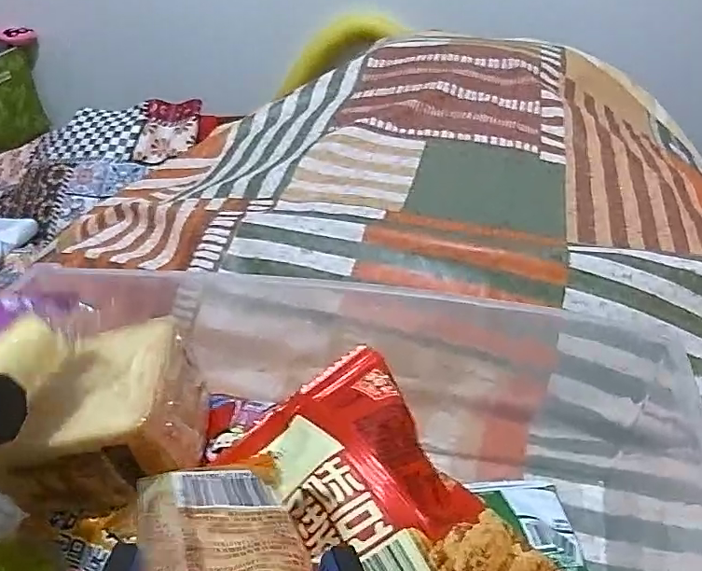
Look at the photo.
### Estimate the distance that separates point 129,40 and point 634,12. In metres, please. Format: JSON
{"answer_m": 1.354}

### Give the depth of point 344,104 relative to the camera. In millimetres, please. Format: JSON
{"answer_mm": 518}

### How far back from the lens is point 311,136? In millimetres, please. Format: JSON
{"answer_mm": 480}

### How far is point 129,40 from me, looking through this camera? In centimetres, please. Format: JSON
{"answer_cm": 149.7}

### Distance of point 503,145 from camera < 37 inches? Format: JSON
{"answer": true}

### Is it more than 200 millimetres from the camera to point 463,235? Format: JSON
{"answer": true}

